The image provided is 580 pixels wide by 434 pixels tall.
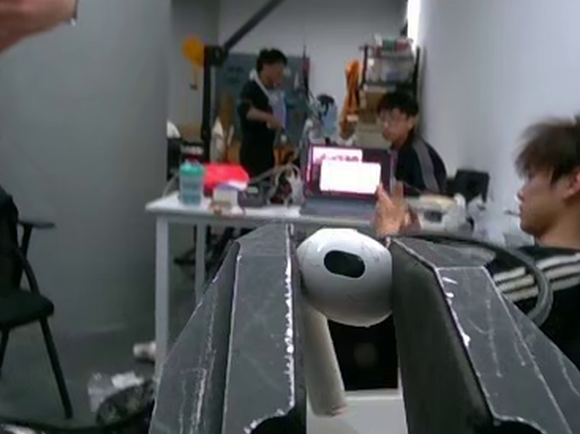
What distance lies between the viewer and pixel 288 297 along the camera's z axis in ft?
0.238

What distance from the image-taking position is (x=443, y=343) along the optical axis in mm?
70

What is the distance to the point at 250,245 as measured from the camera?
85 mm

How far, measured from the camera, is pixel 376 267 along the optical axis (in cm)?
9.6

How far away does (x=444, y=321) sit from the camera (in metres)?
0.070

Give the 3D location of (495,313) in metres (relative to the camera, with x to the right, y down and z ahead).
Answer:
(0.023, 0.011, 0.071)

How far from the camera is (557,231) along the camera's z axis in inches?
42.84

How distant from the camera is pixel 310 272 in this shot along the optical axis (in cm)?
9.5

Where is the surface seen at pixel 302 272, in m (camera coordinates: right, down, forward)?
(0.002, 0.008, 0.095)

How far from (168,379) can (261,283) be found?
0.017m

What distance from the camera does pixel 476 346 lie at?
66mm

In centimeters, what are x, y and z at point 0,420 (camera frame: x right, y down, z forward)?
(-14.9, 10.5, 32.3)

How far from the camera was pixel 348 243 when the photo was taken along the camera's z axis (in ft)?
0.317
